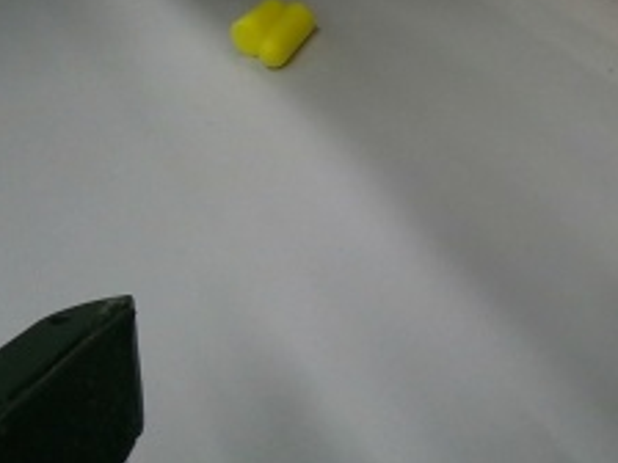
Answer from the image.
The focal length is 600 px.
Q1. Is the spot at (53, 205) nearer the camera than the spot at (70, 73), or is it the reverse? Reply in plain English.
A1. It's the spot at (53, 205).

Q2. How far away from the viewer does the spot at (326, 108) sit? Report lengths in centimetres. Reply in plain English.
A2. It's about 20.0 centimeters away.

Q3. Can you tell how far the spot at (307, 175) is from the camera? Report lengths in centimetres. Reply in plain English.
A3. Roughly 18.3 centimeters from the viewpoint.

